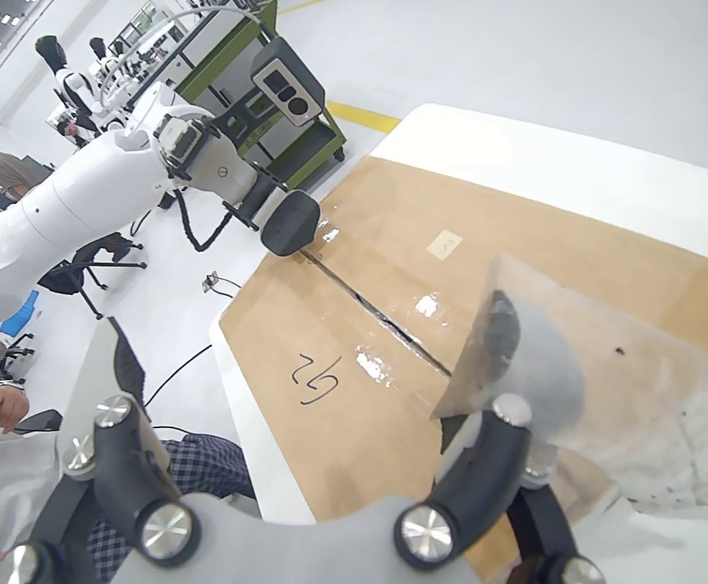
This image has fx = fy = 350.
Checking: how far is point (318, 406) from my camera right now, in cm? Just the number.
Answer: 23.9
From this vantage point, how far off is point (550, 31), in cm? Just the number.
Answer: 157.1
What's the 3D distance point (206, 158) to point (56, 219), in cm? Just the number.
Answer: 21.9
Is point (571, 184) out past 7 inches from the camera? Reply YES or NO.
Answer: YES
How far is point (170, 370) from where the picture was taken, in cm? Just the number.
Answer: 173.1
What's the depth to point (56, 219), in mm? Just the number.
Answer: 333
